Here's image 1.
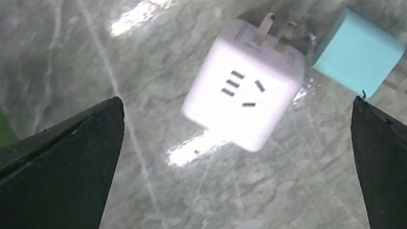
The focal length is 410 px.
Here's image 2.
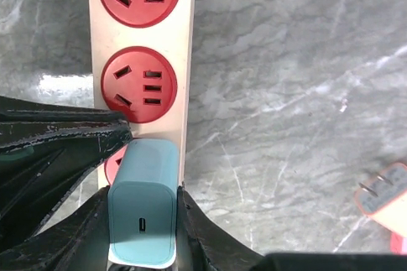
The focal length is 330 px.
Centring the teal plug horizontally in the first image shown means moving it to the left.
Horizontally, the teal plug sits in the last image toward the left.
